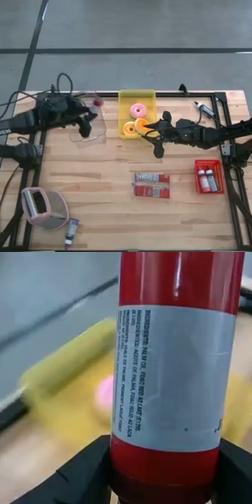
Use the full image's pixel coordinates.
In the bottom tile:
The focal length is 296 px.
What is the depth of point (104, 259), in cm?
288.5
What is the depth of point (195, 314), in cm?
7.1
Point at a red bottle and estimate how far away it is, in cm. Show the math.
Position in the image: (175, 364)
Edge pixels: (114, 387), (225, 392)
Size in pixels = √((225 − 114)² + (392 − 387)²) = 111 px
Physical size ≈ 3.0 cm
Distance from the camera = focal length × physical size ÷ size in pixels = 296 × 3.0 ÷ 111 = 8.0 cm
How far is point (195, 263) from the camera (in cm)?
6.8
